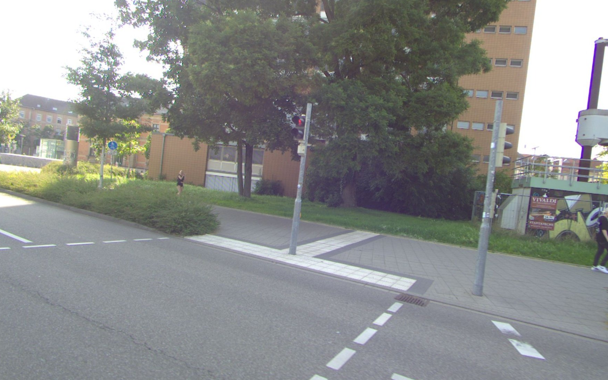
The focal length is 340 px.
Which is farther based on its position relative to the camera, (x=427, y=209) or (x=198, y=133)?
(x=427, y=209)

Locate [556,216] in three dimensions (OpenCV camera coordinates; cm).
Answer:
(962, 98, 1272)

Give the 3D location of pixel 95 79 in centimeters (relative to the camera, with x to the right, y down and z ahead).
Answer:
(-685, -350, 1162)

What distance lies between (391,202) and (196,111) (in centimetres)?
1578

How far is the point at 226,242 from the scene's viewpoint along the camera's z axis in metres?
8.85

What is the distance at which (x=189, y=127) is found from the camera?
19.2 m

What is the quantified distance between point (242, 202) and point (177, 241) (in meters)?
11.1

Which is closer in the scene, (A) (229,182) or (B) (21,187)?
(B) (21,187)

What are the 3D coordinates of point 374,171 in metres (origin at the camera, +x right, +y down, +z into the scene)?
(5.58, -1.36, 27.16)

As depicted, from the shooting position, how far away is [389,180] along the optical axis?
22053 mm

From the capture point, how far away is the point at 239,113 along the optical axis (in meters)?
15.9

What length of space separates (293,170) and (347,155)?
16090mm

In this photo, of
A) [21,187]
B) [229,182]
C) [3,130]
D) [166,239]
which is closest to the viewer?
[166,239]

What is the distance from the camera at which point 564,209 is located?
13459mm

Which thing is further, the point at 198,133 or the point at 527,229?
the point at 198,133

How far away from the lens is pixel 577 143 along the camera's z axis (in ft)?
61.9

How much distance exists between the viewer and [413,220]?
1821 centimetres

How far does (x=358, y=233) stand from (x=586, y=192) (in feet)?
30.5

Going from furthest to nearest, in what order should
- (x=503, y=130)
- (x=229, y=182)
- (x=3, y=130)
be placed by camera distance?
(x=229, y=182) → (x=3, y=130) → (x=503, y=130)

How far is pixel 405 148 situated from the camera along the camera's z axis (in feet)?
52.0

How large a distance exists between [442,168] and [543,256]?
20.5ft

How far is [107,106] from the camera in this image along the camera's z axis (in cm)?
1242

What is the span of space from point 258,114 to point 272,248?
830 centimetres
